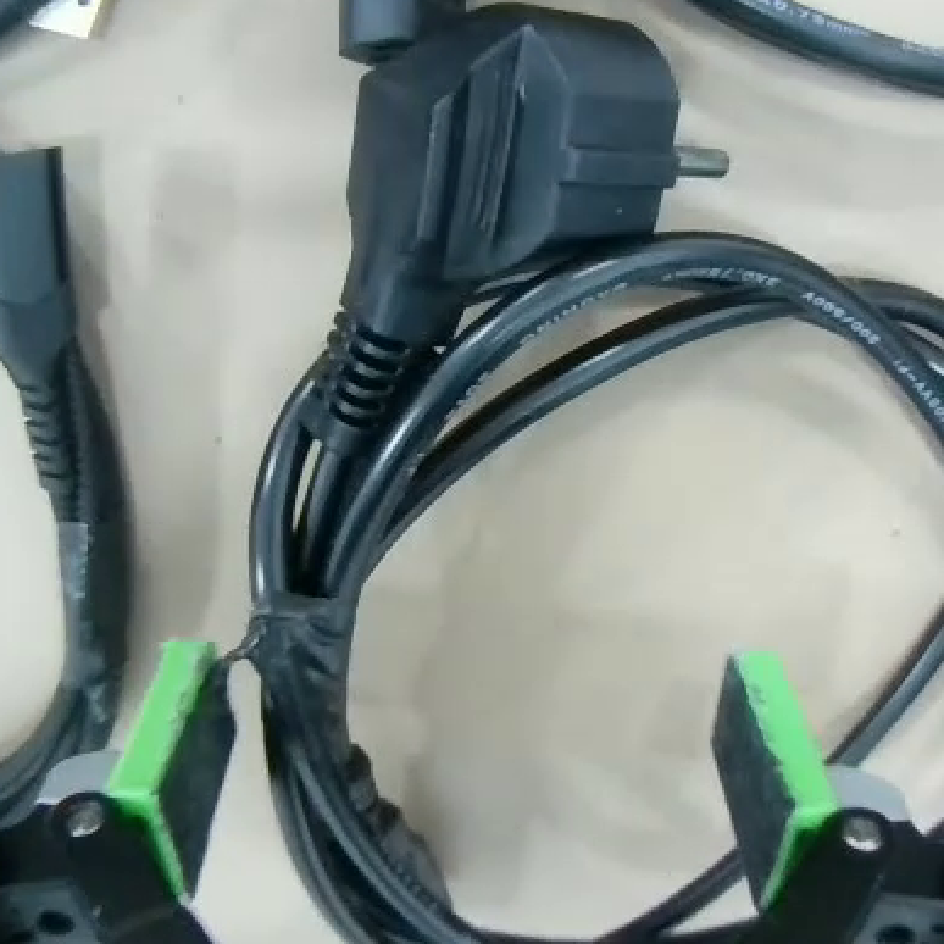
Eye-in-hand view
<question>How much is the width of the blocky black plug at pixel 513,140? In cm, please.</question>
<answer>4.7</answer>
